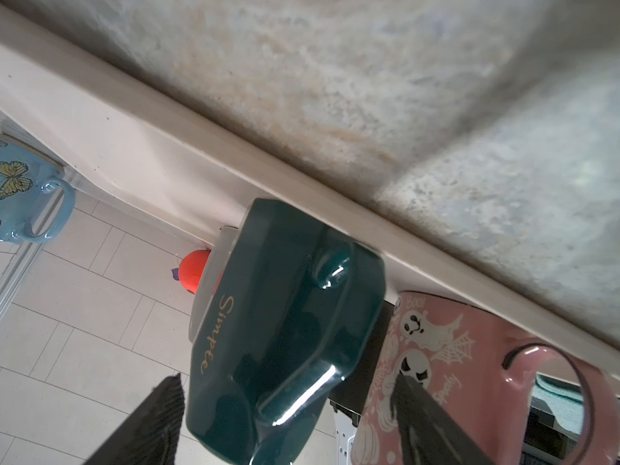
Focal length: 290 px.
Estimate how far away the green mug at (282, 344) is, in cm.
13.4
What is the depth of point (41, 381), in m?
0.70
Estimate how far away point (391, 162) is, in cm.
8.5
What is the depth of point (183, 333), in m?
0.78
